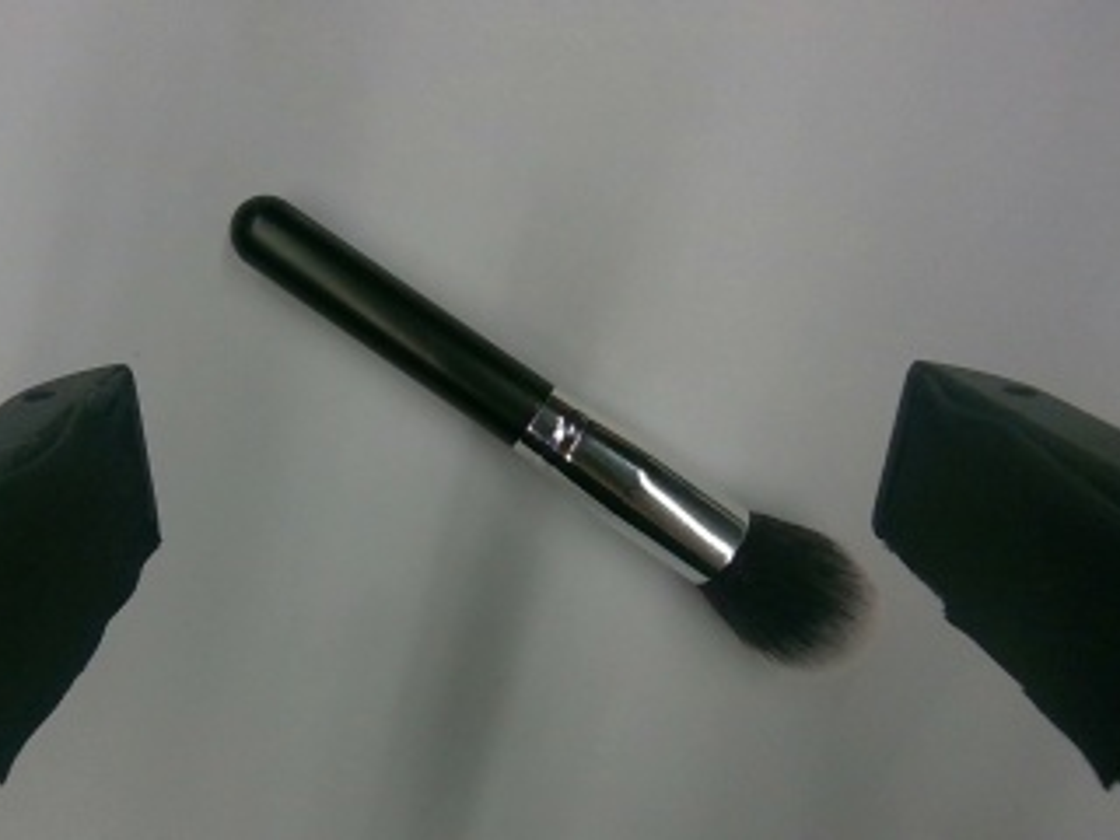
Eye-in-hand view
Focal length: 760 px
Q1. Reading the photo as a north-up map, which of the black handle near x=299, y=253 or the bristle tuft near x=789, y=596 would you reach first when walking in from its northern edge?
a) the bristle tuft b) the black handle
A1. b) the black handle

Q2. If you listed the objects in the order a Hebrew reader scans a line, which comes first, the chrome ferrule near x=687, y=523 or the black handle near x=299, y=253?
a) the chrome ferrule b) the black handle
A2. a) the chrome ferrule

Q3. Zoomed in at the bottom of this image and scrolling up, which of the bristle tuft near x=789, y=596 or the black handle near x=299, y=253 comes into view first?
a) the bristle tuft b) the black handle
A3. a) the bristle tuft

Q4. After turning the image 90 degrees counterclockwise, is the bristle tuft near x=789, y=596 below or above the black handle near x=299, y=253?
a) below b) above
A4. b) above

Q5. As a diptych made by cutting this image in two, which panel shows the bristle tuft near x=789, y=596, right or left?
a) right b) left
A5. a) right

